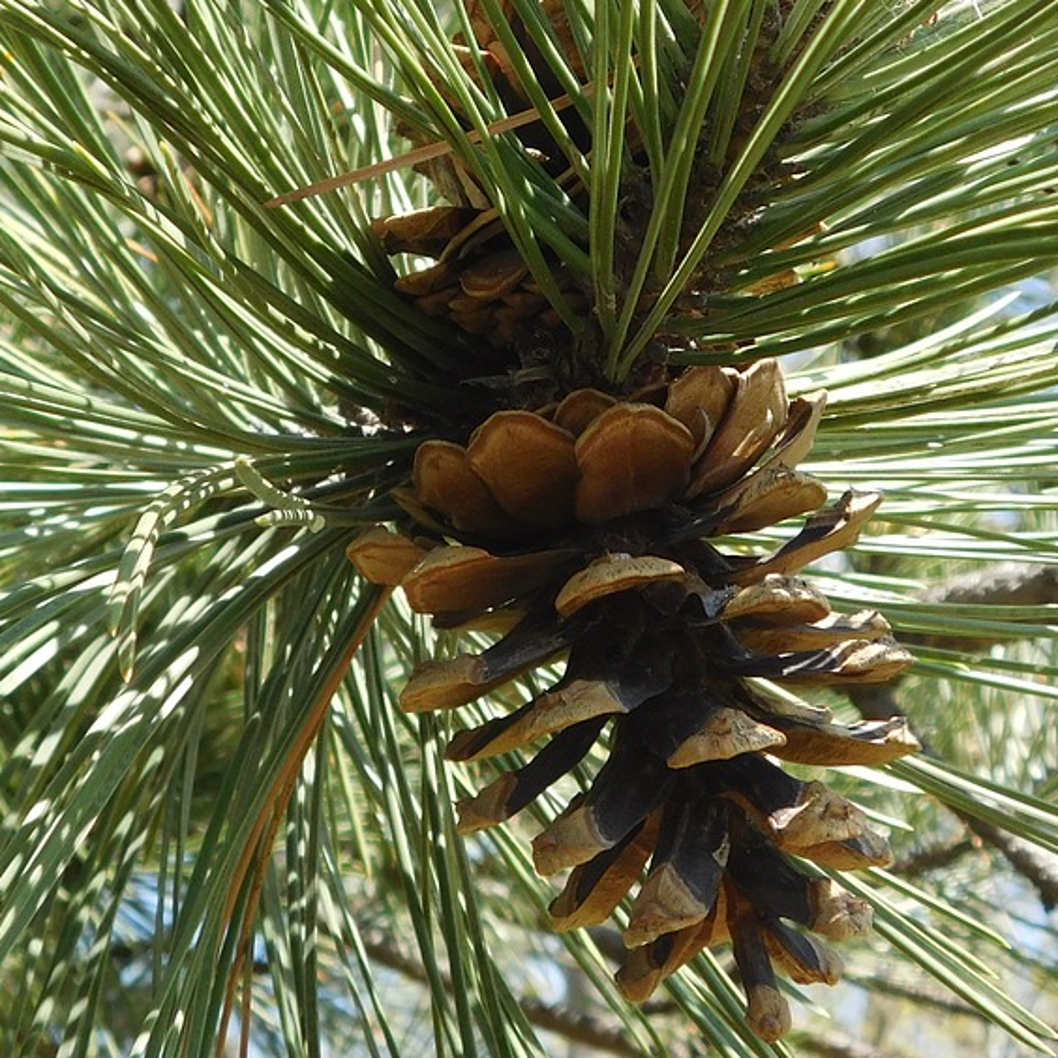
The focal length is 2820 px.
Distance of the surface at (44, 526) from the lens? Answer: 36.8 cm
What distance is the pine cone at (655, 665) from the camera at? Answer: 33.2 cm
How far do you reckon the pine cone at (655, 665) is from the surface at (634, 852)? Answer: 2.2 cm
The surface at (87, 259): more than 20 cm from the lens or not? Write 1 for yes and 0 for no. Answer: 1
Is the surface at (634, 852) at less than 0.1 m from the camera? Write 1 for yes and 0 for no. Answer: 0
